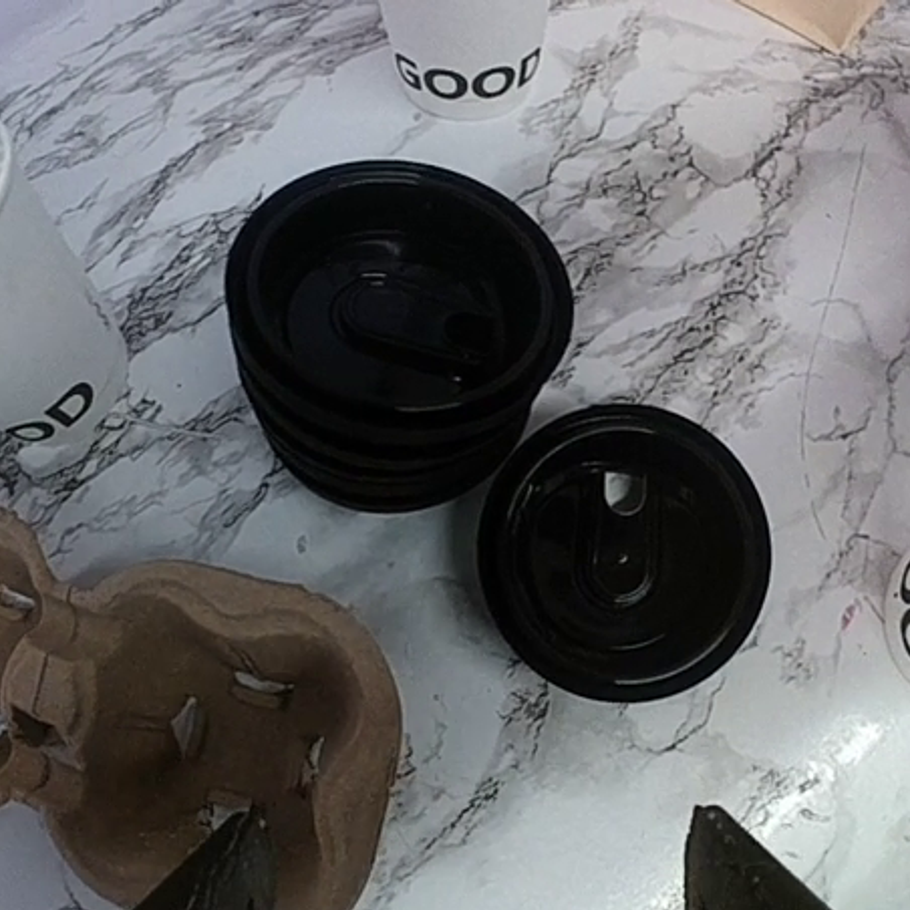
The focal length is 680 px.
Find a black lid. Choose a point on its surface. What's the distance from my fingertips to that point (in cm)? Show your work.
Where the fingertips would meet: pixel (478, 850), depth ≈ 9.3 cm
Black lid: pixel (623, 538), depth ≈ 21.3 cm
Forward = object depth − fingertip depth = 21.3 − 9.3 = 12.0 cm
Right of the fingertips ≈ 4.7 cm
Down from the fingertips ≈ -4.0 cm
Straight-line distance = √(forward² + right² + down²) = √(12.0² + 4.7² + (-4.0)²) = 13.5 cm
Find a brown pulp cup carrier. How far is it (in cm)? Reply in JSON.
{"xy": [162, 699], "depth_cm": 19.8}
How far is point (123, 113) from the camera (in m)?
0.291
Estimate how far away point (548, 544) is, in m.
0.209
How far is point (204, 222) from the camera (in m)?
0.264
